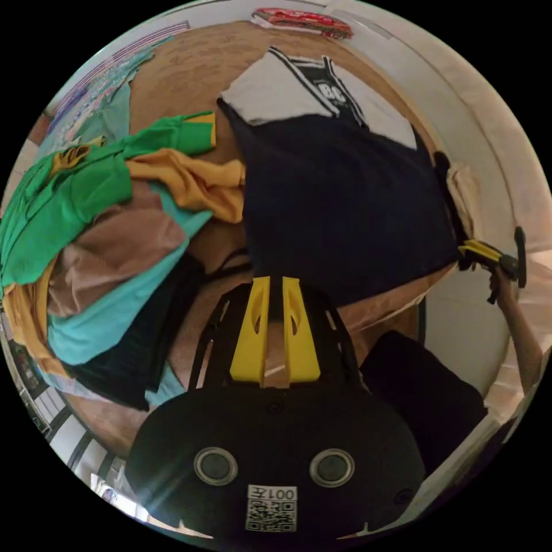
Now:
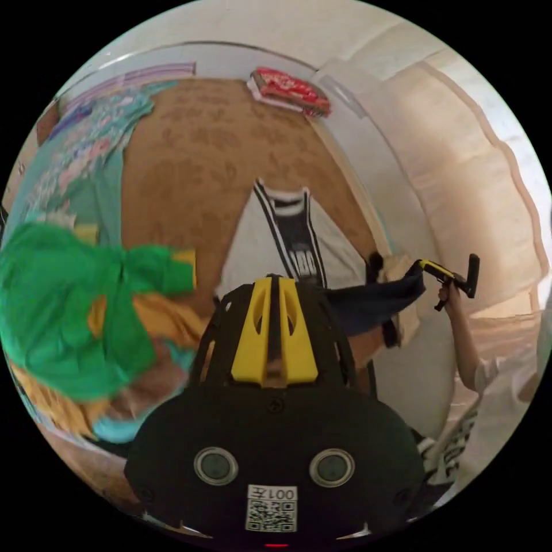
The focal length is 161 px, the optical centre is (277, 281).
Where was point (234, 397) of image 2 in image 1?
on the gripper
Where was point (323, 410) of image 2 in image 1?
on the gripper
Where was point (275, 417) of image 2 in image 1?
on the gripper
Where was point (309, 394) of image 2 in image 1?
on the gripper
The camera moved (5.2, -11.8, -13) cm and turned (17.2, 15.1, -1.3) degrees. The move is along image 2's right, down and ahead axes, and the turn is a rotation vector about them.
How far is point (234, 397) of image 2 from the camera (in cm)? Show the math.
Same point in image 1: it moves with the camera, so can't triangulate
Depth by eye ≈ 4.8 cm
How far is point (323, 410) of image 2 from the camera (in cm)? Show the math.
Same point in image 1: it moves with the camera, so can't triangulate
Depth by eye ≈ 4.4 cm
